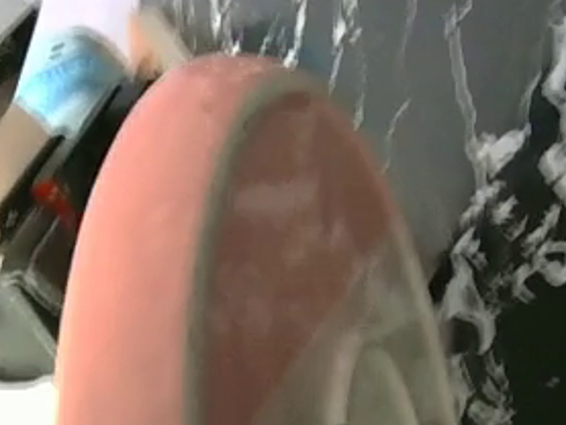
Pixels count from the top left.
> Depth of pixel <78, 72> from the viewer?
about 52.8 centimeters
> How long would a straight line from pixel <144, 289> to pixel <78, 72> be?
about 45.6 centimeters
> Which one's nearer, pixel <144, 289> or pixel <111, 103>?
pixel <144, 289>
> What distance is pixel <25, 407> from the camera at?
about 85.5 centimeters
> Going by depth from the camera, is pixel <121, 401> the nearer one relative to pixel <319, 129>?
yes
